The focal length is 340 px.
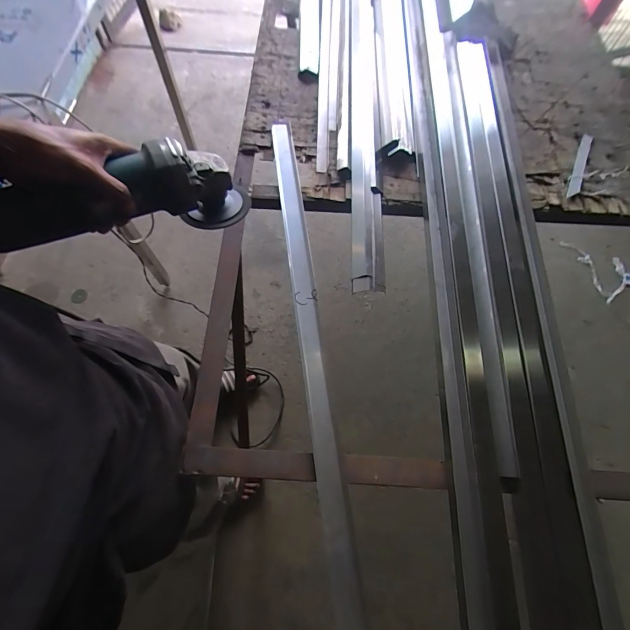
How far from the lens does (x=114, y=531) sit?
1.137 feet

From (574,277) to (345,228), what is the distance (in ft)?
3.429

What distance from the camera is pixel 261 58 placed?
0.839 m

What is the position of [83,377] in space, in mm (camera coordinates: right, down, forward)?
(-237, 64, 351)

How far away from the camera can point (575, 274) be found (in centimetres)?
153.6

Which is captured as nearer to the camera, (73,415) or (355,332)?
(73,415)

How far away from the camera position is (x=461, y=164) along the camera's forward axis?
68.5cm

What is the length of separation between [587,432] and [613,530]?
1.172 feet

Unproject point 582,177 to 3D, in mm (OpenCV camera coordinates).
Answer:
(549, -283, 704)

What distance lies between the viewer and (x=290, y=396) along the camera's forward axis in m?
1.275

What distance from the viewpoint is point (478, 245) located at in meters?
0.646

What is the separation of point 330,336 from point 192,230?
2.916 feet

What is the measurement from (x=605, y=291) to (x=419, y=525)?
50.52 inches

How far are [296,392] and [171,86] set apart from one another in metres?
1.341

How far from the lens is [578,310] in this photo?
1456mm

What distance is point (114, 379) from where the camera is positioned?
1.302 ft

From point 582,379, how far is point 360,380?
87.6cm

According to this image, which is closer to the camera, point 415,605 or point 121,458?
point 121,458

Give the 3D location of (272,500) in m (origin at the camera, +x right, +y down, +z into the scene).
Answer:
(-0.143, 0.624, 1.155)

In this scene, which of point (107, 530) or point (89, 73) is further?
point (89, 73)

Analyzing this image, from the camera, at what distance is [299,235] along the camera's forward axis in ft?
2.128

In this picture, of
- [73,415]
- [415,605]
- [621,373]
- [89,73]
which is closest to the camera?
[73,415]

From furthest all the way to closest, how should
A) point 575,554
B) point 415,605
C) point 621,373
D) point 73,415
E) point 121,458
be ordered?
1. point 621,373
2. point 415,605
3. point 575,554
4. point 121,458
5. point 73,415
